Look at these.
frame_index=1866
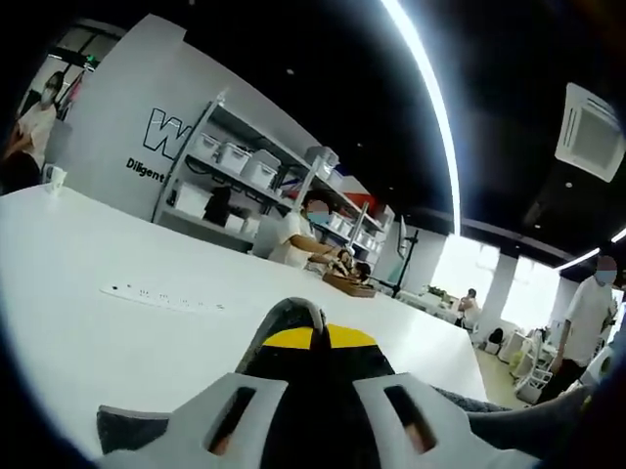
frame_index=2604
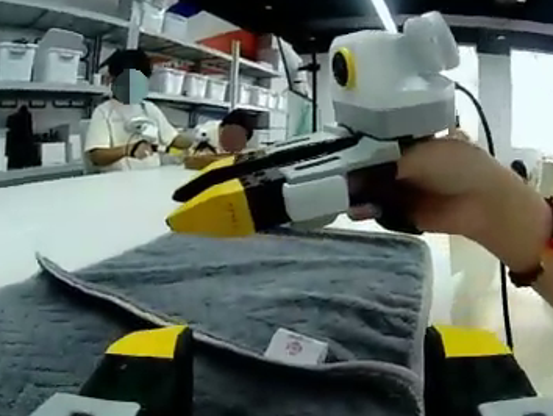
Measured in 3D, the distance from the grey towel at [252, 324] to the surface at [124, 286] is 0.13 m.
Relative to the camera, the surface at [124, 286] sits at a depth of 0.28 m.
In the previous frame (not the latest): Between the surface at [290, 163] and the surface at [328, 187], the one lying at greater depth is the surface at [328, 187].
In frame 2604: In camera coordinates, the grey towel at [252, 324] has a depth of 0.23 m.
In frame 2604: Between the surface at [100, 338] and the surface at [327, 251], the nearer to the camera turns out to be the surface at [100, 338].
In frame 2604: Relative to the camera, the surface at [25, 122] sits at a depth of 1.84 m.
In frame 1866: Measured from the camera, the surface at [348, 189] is 4.27 m away.
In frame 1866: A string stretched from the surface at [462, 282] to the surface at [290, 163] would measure 4.80 m.
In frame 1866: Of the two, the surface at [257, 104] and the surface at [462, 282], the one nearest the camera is the surface at [257, 104].
